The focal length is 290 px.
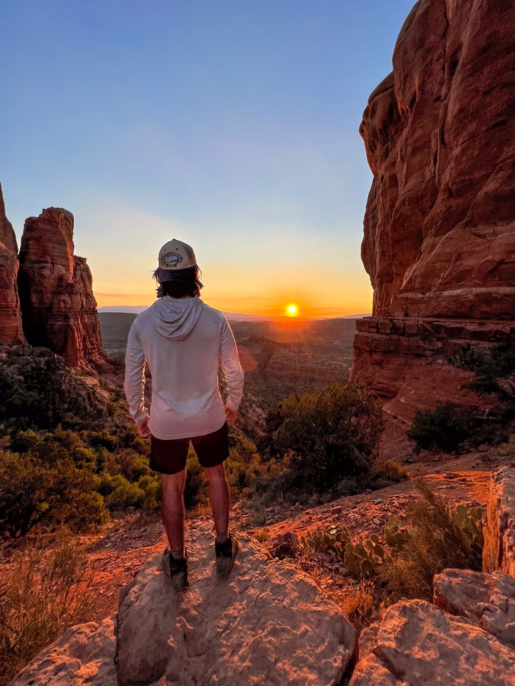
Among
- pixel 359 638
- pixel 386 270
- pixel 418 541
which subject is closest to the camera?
pixel 359 638

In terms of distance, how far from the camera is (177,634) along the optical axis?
5.49 feet

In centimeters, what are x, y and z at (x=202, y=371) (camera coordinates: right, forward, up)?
(-38, 198, -20)

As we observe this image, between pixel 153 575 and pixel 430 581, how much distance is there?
2.10m

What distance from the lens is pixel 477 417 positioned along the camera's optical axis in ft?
30.9

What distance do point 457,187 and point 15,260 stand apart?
30.7 metres

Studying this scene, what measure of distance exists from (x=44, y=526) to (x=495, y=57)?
78.2 feet

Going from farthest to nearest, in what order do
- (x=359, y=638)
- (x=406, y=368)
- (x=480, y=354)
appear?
1. (x=406, y=368)
2. (x=480, y=354)
3. (x=359, y=638)

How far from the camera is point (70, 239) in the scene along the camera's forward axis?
101 feet

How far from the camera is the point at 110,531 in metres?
6.26

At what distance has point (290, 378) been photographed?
42.6m

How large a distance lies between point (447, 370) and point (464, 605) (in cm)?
1331

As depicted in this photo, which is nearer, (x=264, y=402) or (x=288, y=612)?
(x=288, y=612)

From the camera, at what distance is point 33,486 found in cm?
697

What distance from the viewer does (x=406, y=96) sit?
58.4 ft

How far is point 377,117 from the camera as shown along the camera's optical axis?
21.1 m

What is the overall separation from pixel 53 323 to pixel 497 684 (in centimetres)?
3255

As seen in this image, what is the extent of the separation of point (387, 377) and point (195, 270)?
1497 cm

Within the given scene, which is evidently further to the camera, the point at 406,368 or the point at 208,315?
the point at 406,368

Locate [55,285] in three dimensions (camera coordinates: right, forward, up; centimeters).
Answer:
(-1900, 2697, 539)

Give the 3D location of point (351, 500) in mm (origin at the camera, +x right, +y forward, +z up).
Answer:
(1818, 5578, -3057)

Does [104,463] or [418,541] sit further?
[104,463]

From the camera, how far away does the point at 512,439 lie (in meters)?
7.66
